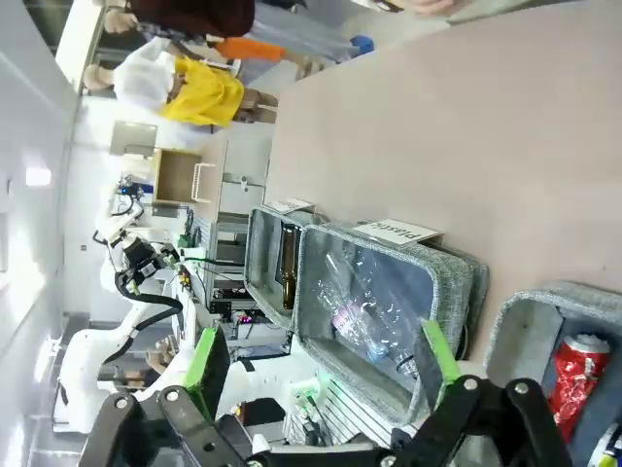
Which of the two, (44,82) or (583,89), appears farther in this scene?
(44,82)

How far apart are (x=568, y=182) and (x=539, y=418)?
0.323 metres

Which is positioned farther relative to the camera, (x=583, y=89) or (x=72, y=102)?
(x=72, y=102)

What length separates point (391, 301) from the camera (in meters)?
0.524

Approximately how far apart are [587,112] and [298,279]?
492 millimetres

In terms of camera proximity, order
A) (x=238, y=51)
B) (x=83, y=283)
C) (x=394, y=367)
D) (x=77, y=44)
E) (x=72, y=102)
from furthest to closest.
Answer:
(x=83, y=283) → (x=72, y=102) → (x=77, y=44) → (x=238, y=51) → (x=394, y=367)

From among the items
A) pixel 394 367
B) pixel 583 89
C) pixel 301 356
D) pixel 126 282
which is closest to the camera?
pixel 583 89

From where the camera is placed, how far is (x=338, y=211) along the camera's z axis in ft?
2.257

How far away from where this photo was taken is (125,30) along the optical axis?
1.922 meters

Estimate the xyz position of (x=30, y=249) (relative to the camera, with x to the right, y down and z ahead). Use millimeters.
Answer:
(-3131, 107, 3052)

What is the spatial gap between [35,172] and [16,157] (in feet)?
2.319

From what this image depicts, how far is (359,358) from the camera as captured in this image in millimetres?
567

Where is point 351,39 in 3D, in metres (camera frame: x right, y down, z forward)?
(0.251, -1.273, 1.991)

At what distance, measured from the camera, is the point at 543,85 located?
31.9 cm

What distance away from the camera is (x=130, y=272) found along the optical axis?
0.753 m

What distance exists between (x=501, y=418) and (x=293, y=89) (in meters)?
0.949

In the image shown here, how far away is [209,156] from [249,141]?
0.575 metres

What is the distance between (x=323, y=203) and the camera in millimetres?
739

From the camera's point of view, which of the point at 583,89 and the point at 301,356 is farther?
the point at 301,356

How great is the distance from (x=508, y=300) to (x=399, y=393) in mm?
253

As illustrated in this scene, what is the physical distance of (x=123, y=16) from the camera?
182.7 centimetres

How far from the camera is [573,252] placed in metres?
0.294

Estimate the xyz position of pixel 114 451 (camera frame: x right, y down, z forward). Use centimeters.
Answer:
(-5.2, 5.5, 7.0)
